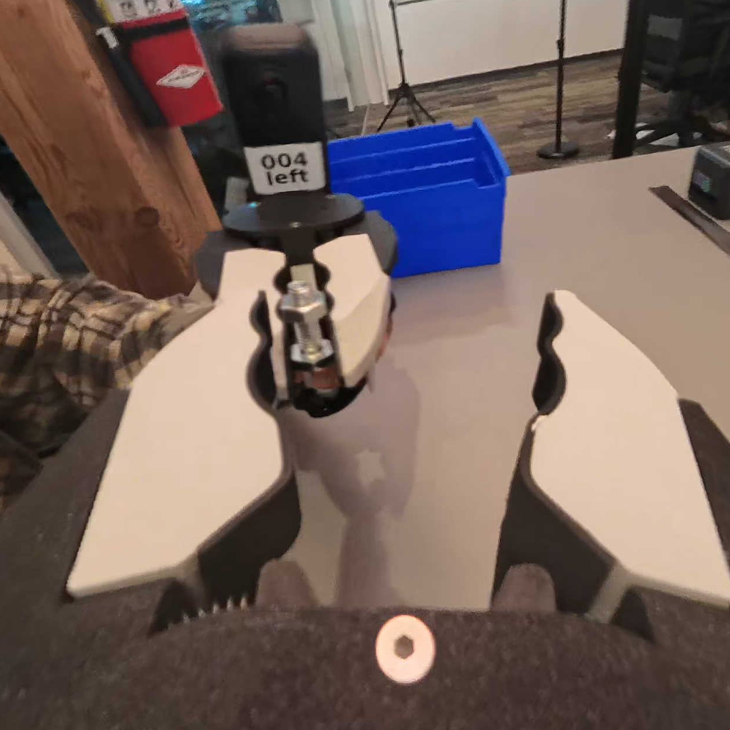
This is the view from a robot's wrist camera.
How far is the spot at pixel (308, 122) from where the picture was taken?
It's 23.0 cm away.
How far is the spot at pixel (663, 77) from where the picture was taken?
It's 186.8 cm away.
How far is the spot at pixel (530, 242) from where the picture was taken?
It's 51.3 cm away.
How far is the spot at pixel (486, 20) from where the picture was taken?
It's 399.4 cm away.
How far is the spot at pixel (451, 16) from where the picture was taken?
It's 400.0 cm away.
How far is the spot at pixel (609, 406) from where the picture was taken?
It's 8.3 cm away.
